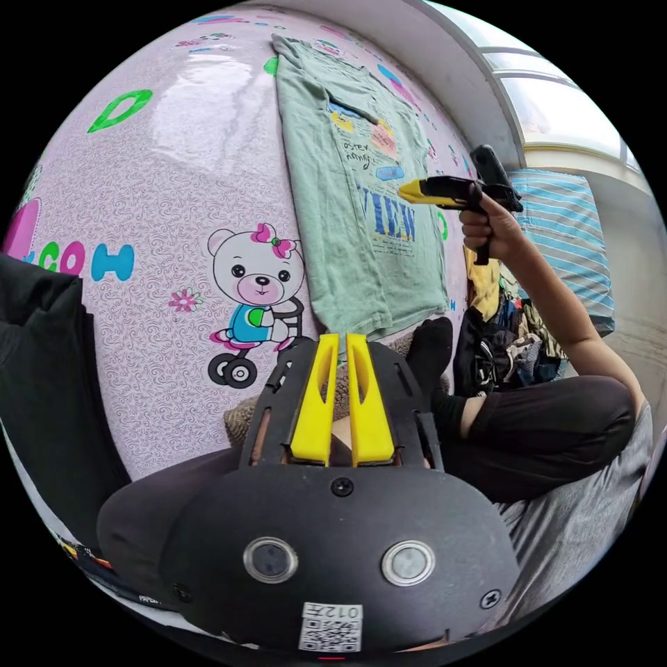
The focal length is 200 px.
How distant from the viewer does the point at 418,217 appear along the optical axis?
379mm

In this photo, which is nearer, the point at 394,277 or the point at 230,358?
the point at 230,358

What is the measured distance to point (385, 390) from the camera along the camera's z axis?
3.31 inches

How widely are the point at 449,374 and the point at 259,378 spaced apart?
0.615 meters

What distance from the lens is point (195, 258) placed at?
15.7cm

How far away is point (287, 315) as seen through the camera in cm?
23.0

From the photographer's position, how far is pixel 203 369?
17.6 cm

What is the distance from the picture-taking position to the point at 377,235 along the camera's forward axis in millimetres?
303

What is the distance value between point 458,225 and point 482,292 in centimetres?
26.4

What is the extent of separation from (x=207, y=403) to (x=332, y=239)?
0.258 meters

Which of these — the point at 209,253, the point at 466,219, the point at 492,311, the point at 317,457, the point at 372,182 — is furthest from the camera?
the point at 492,311

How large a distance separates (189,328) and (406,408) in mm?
200

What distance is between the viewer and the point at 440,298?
0.462 m

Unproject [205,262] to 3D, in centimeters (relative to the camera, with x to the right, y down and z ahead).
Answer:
(-13.1, -7.6, 16.4)

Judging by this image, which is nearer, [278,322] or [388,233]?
[278,322]

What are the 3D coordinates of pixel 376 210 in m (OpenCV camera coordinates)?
(0.071, -0.222, 0.295)

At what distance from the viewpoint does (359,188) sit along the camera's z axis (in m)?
0.267

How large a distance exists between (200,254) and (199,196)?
0.068m

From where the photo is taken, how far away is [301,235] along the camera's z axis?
22.2 centimetres

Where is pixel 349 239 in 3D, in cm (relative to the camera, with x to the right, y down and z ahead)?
(2.1, -14.7, 26.8)

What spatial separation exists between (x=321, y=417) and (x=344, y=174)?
330 mm

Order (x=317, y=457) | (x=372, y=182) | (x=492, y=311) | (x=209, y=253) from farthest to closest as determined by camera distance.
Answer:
(x=492, y=311) → (x=372, y=182) → (x=209, y=253) → (x=317, y=457)

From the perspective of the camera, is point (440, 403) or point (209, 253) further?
point (440, 403)
